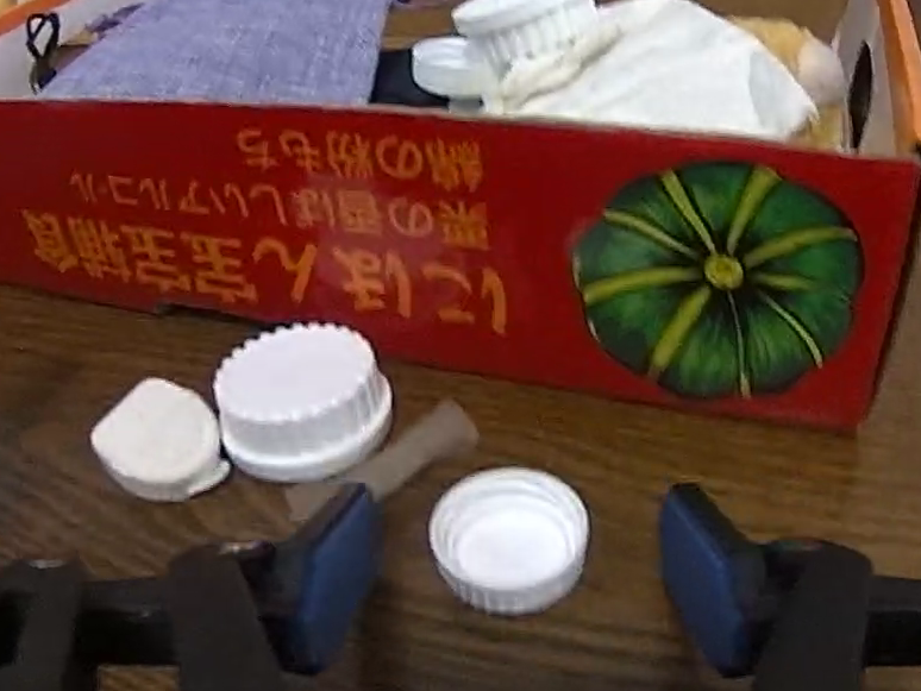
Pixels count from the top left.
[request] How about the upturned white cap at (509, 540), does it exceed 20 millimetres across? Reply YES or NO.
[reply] YES
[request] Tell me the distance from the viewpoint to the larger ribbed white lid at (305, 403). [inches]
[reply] ~7.3 inches
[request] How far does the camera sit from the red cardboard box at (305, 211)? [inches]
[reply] ~7.8 inches
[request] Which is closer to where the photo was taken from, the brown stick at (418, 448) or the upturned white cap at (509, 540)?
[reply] The upturned white cap
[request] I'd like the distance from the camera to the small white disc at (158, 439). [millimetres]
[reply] ~185 millimetres
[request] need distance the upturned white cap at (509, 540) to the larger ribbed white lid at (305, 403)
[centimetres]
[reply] ~5.5 centimetres
